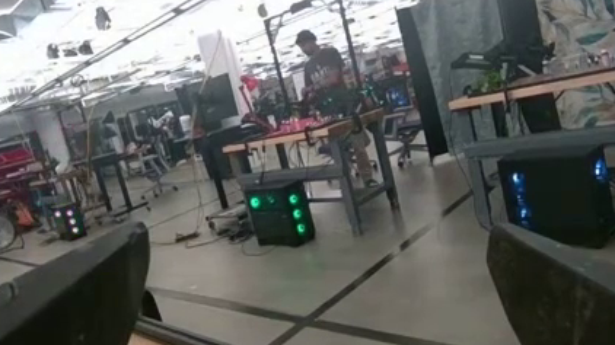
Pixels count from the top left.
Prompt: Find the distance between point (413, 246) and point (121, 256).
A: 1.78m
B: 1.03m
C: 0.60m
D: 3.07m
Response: D

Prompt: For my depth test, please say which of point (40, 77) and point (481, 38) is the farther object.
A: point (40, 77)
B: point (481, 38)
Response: A

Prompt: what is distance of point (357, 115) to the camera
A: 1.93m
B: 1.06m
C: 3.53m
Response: C

